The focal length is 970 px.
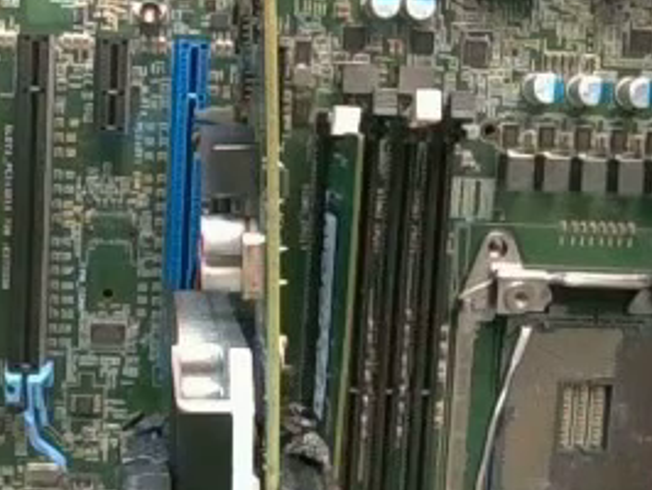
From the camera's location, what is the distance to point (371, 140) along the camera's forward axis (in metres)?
0.259

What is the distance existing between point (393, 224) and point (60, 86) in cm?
9.7

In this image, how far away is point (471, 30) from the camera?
26.7cm

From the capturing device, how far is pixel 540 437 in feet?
0.950

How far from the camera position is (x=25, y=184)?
0.816 ft

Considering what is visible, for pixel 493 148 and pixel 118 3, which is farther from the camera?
pixel 493 148

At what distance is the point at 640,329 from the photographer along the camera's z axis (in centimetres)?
29.0

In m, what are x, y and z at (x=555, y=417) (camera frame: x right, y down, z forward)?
(0.063, 0.048, 0.290)

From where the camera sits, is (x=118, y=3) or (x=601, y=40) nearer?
(x=118, y=3)

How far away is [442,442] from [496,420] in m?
0.016

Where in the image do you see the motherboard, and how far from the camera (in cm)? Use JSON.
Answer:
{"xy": [74, 226], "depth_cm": 25.6}

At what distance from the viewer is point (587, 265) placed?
285mm

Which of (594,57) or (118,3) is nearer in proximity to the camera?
(118,3)

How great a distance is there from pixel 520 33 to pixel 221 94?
8.3 cm

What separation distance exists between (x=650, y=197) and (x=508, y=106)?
0.048 meters

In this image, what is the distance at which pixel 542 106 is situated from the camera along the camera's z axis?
0.900 ft

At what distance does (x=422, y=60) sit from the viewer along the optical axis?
266 millimetres

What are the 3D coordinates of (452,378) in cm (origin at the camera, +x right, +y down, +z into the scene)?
(3.4, 3.7, 28.2)
